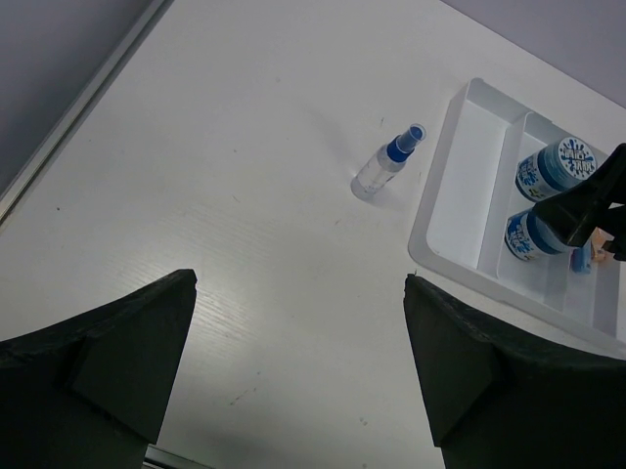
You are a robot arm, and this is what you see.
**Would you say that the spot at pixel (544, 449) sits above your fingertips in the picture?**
no

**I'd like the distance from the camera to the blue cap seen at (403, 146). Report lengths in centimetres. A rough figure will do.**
about 36 cm

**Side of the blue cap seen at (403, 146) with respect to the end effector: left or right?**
right

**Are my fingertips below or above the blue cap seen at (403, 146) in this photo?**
below

